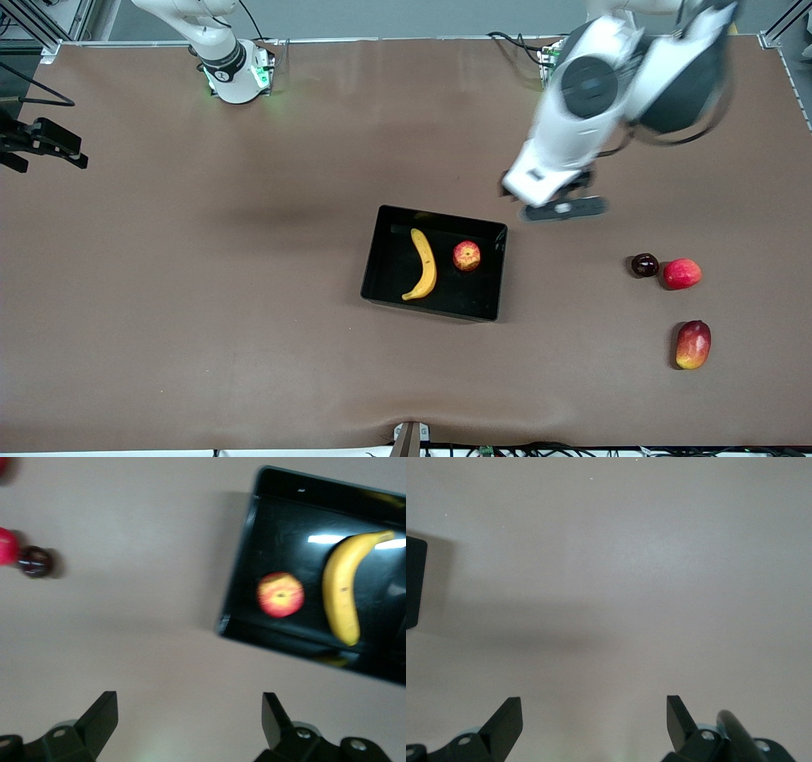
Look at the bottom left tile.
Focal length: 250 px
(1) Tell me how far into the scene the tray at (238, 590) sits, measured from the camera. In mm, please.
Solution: I'd estimate 456 mm.
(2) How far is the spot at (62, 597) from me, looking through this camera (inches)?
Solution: Close to 20.0 in.
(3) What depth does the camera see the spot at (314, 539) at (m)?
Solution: About 0.417 m.
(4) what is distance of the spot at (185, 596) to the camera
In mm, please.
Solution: Around 472 mm.
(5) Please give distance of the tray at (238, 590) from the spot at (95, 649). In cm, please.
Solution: It's about 32.8 cm.
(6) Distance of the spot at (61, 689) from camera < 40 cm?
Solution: No.
